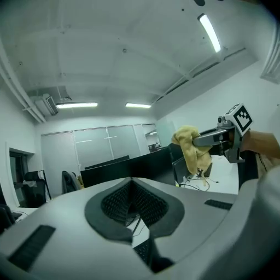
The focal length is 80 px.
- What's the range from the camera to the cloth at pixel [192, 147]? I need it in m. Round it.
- Somewhere near 0.22 m.
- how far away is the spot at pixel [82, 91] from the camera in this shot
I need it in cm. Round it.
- 222 cm.
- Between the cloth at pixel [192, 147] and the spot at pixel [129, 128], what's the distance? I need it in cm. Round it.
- Roughly 334 cm.
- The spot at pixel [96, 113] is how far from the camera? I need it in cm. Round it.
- Approximately 280 cm.
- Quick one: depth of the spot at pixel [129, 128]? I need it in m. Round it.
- Around 3.47 m.
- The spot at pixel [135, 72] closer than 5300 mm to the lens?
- yes
